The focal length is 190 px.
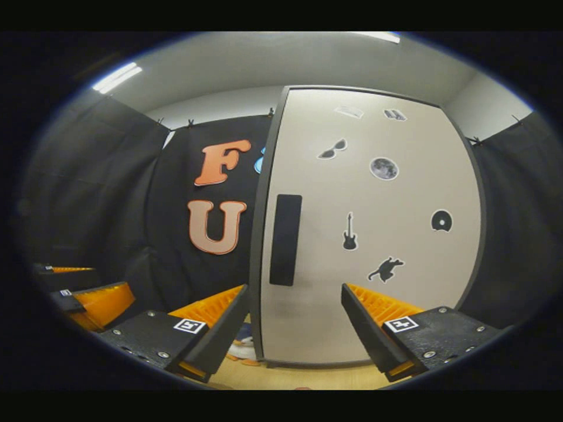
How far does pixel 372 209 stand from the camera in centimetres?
24.3

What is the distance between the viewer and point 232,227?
854mm

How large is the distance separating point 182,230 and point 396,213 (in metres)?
0.948

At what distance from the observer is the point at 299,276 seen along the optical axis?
0.246m

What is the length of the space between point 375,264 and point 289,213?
14.6 centimetres

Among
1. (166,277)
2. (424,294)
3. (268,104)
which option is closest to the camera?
(424,294)

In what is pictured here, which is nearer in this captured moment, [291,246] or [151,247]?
[291,246]

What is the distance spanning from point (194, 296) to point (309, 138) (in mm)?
1012

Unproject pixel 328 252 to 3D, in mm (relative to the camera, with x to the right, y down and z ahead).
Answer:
(64, 64, 245)

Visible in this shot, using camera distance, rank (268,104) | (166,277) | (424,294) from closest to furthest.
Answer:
(424,294) < (166,277) < (268,104)

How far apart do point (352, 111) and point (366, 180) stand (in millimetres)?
175

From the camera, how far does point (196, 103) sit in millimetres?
1680

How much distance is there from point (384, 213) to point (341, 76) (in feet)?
7.158

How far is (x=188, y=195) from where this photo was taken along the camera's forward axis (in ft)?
2.968

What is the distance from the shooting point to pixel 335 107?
308 millimetres

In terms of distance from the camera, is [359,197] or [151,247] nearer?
[359,197]

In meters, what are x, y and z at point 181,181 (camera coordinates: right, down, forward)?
(-0.560, -0.185, 0.927)

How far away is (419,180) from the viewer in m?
0.234

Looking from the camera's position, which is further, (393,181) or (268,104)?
(268,104)

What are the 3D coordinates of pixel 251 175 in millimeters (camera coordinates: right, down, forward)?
(-147, -197, 894)

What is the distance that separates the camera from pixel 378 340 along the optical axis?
0.057m

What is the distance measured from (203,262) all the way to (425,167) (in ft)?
3.162

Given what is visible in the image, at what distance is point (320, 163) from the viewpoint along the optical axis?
277 millimetres
